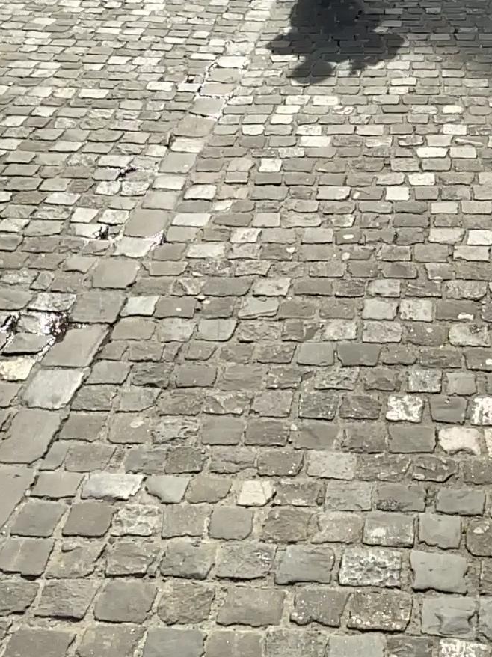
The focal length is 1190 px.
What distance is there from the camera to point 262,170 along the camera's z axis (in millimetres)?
3800

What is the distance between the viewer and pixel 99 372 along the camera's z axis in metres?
2.83

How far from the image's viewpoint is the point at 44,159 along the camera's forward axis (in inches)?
155

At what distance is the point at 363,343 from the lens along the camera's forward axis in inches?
113

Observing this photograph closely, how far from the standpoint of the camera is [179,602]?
216 centimetres

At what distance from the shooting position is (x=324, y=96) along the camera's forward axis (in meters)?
4.34

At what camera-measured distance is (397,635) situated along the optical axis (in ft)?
6.71

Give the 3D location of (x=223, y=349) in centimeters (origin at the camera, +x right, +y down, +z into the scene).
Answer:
(-5, 5, 289)

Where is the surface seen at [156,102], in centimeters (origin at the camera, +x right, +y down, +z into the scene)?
(-33, -83, 437)

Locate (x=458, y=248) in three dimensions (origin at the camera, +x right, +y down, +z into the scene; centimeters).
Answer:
(59, -22, 327)

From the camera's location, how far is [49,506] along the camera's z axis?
2411mm

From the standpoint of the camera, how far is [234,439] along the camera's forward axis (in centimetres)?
257
